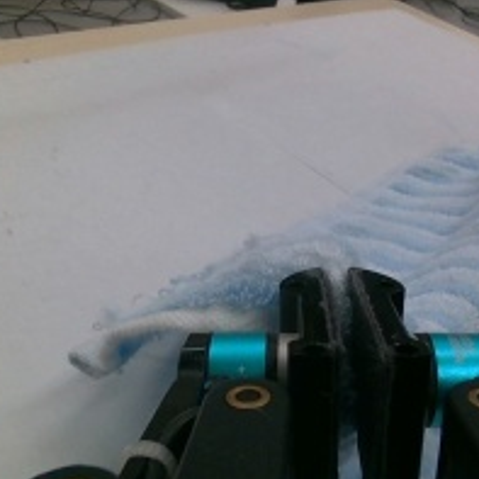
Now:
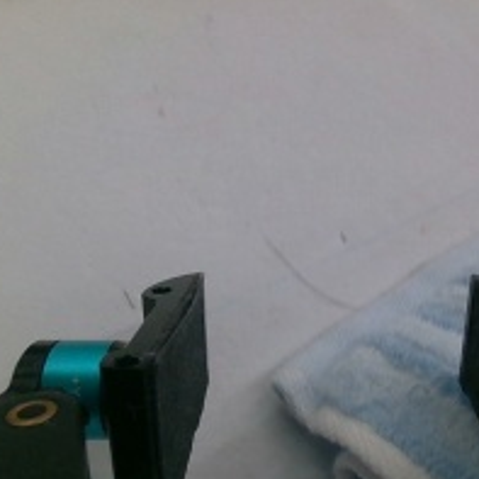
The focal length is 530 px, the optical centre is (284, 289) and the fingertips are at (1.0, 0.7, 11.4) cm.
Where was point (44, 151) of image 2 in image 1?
out of view
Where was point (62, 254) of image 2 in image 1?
out of view
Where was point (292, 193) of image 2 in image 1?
[124, 278]
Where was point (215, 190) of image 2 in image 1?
[56, 287]
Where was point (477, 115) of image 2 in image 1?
[289, 190]
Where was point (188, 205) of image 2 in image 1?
[32, 302]
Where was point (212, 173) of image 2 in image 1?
[54, 274]
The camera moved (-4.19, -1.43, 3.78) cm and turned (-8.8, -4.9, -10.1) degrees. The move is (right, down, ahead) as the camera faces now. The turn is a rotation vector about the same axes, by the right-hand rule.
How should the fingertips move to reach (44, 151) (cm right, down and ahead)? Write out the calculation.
Same point in image 1: out of view, so can't triangulate
Depth by eye ≈ 14.8 cm
Right of the camera = (x − centre x) × depth / focal length = (44 − 284) × 14.8 / 530 = -6.7 cm
Down from the camera = (y − centre y) × depth / focal length = (151 − 289) × 14.8 / 530 = -3.9 cm
From the fingertips = (right, down, depth) − fingertips = (-6.7, -3.9, 14.8) − (1.0, 0.7, 11.4) = (-7.7, -4.6, 3.4) cm
Between the fingers? no
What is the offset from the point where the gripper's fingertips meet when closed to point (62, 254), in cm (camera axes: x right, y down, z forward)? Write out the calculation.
Same point in image 1: out of view, so can't triangulate
Depth by eye ≈ 13.1 cm
Right of the camera = (x − centre x) × depth / focal length = (62 − 284) × 13.1 / 530 = -5.5 cm
Down from the camera = (y − centre y) × depth / focal length = (254 − 289) × 13.1 / 530 = -0.9 cm
From the fingertips = (right, down, depth) − fingertips = (-5.5, -0.9, 13.1) − (1.0, 0.7, 11.4) = (-6.5, -1.6, 1.7) cm
Between the fingers? no
